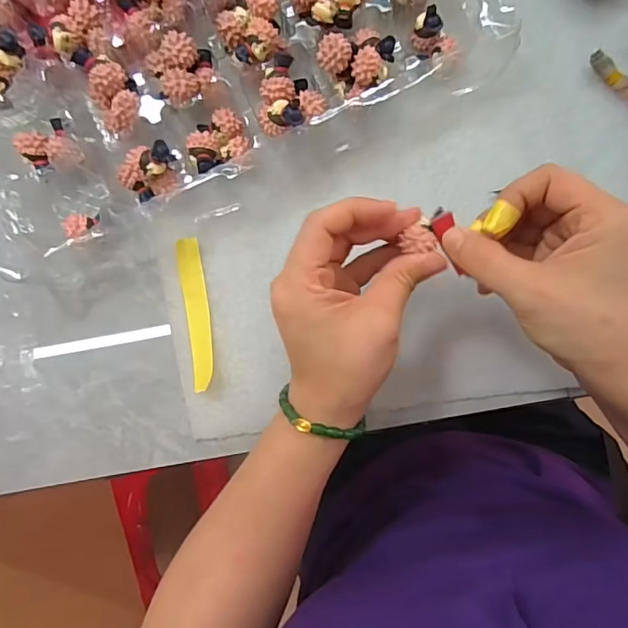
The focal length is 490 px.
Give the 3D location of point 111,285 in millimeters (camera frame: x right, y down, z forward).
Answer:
(-138, -20, 347)

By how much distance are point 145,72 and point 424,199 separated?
0.195 meters

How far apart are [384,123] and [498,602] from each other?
290 mm

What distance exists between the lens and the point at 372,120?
33.6 centimetres

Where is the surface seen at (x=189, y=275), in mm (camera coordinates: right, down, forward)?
(-83, -26, 336)

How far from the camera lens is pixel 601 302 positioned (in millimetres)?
208

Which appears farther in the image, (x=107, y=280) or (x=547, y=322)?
(x=107, y=280)

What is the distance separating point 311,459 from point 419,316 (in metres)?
0.128

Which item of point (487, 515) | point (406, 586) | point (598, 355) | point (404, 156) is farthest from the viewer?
point (404, 156)

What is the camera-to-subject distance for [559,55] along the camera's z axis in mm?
326

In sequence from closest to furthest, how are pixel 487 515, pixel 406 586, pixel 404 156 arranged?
1. pixel 406 586
2. pixel 487 515
3. pixel 404 156

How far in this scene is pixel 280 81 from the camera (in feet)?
0.987

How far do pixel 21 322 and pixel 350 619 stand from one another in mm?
286

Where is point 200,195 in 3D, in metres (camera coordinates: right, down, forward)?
(-0.076, -0.081, 0.339)

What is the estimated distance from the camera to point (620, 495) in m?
0.383

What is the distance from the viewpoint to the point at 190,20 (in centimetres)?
31.8

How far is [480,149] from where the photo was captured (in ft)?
1.084

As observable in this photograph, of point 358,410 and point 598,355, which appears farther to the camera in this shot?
point 358,410

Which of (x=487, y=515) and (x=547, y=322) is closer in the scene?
(x=547, y=322)

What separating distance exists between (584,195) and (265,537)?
0.763 ft

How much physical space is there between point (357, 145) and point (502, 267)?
6.31 inches

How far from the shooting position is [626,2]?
32.6 cm

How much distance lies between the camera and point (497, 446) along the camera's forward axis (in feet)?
1.387
